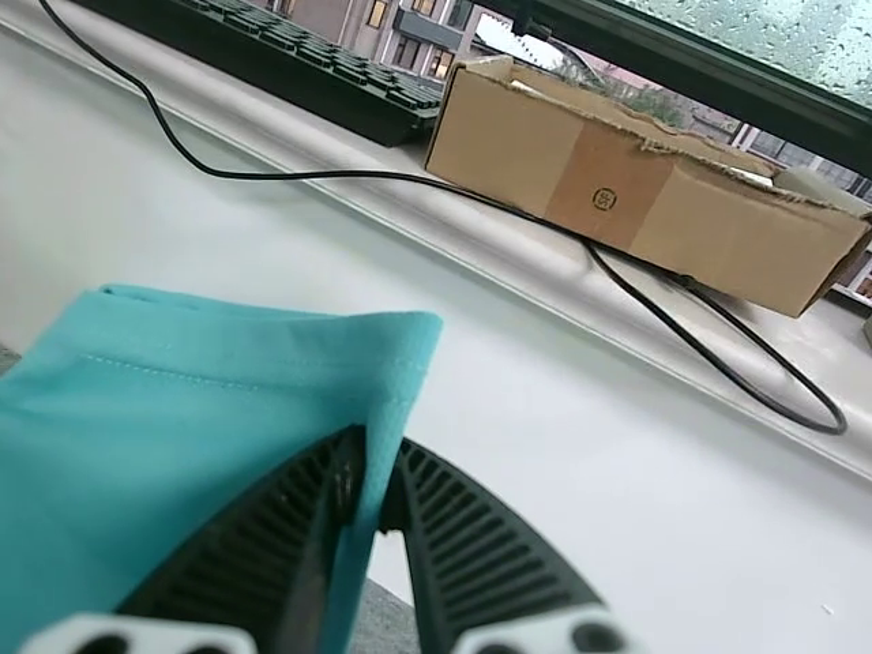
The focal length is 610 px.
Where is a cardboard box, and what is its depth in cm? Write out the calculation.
Pixel: (627, 179)
Endpoints: (443, 106), (843, 267)
Size in the image = √((843 − 443)² + (267 − 106)²) = 431 px
Real size ≈ 19.2 cm
Distance = focal length × real size ÷ size in the image = 610 × 19.2 ÷ 431 = 27.2 cm
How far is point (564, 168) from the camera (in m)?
0.281
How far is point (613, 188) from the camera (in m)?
0.280
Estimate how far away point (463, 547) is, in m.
0.094
